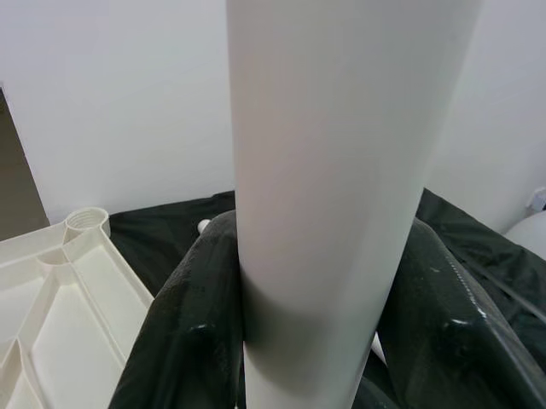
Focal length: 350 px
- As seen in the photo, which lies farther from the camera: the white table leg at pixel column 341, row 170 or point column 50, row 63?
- point column 50, row 63
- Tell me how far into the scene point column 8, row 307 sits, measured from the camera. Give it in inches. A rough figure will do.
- 16 in
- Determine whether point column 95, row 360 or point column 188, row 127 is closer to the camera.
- point column 95, row 360
